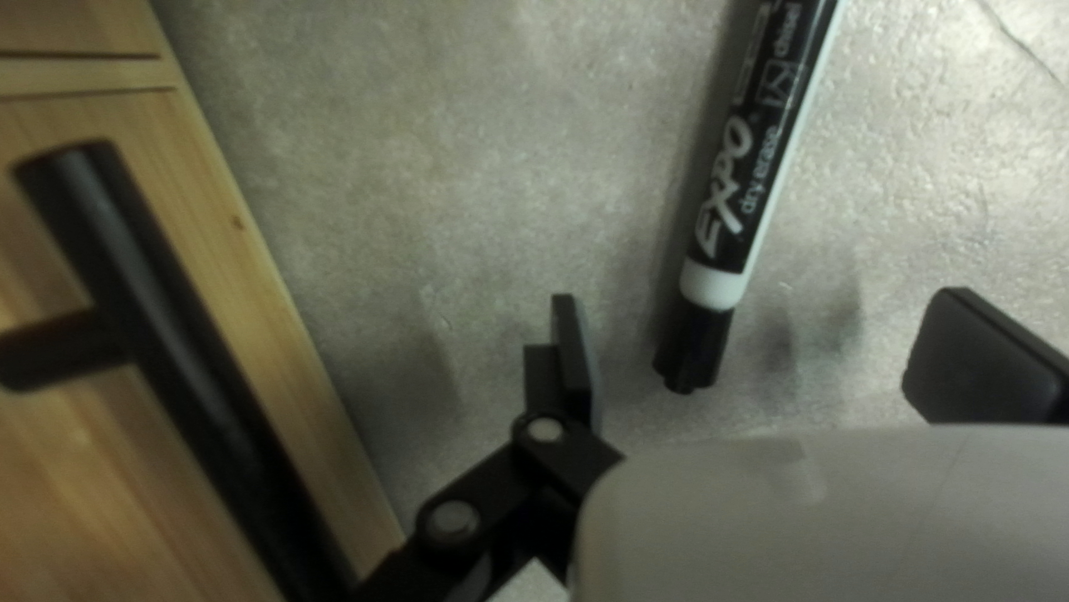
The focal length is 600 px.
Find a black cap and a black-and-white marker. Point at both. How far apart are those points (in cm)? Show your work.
Black cap: pixel (696, 337), depth ≈ 16.0 cm
Black-and-white marker: pixel (796, 24), depth ≈ 13.0 cm
Offset in the image plane ≈ 7.1 cm
Depth offset = 16.0 - 13.0 = 3.0 cm
Total distance = sqrt(offset in the image plane^2 + depth offset^2) = sqrt(7.1^2 + 3.0^2) = 7.7 cm
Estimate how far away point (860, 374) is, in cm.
17.9
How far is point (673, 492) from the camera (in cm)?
7.9
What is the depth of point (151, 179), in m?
0.13
